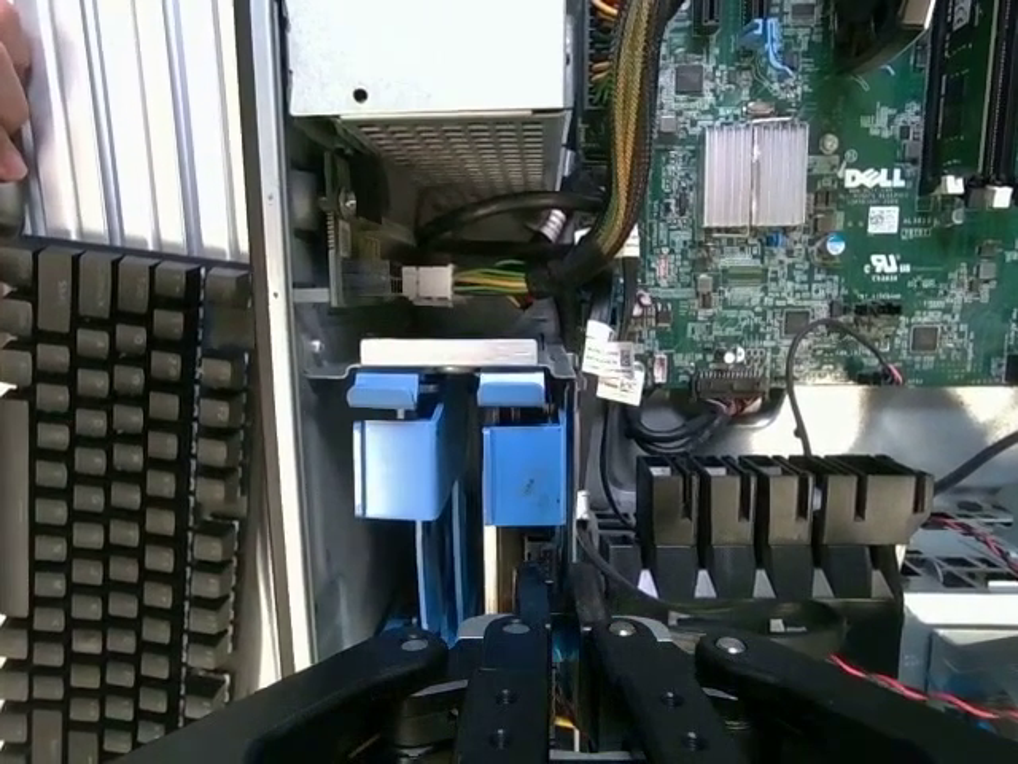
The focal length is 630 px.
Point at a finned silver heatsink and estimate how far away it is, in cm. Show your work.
Location: (754, 163)
Endpoints: (702, 174), (805, 174)
Size in pixels = 805 - 702 = 103 px
True size ≈ 4.4 cm
Depth = focal length × true size / size in pixels = 630 × 4.4 / 103 = 26.9 cm
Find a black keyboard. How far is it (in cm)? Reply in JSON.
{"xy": [124, 436], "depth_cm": 29.9}
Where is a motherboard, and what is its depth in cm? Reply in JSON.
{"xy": [792, 214], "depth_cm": 27.0}
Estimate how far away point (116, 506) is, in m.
0.30
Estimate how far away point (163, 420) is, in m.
0.30
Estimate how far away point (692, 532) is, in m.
0.23
